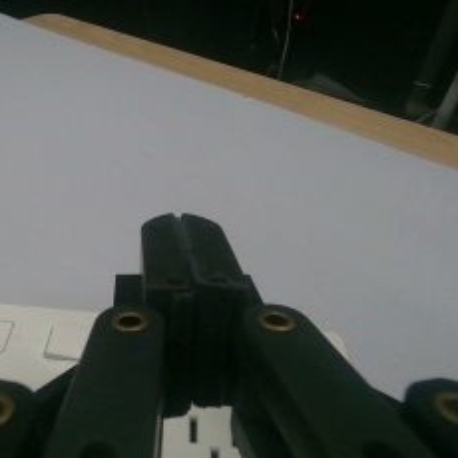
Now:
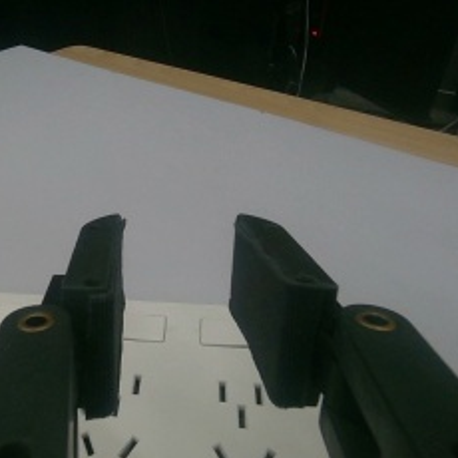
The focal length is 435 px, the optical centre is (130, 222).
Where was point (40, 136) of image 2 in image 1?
[3, 111]
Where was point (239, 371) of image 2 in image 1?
hidden
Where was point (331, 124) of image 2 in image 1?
[316, 113]
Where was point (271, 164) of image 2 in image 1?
[253, 154]
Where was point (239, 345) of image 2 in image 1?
hidden
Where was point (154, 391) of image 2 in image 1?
hidden
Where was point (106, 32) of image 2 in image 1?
[85, 3]
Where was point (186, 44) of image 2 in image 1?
[167, 21]
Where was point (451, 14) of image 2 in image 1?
[432, 6]
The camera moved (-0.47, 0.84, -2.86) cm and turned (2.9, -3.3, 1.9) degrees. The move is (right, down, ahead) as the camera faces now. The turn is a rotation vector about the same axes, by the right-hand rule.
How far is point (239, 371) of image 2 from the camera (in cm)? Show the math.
Same point in image 1: hidden, so can't triangulate
Depth ≈ 16.2 cm
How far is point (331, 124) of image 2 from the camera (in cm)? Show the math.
Same point in image 1: (316, 113)
Lens distortion: small
Without the rotation = (316, 113) rotated by (-2.9, 3.3, -1.9) degrees = (341, 127)
Shift in x = 341 - 331 = 10 px
Pixels from centre = 341 - 130 = 211 px
Depth = (focal length · move right - pixels from centre · move ahead) / shift = (435 · (-0.47) - 211 · (-2.86)) / 10 = (-204.45 - (-603.46)) / 10 = 399.01 / 10 = 39.9 cm
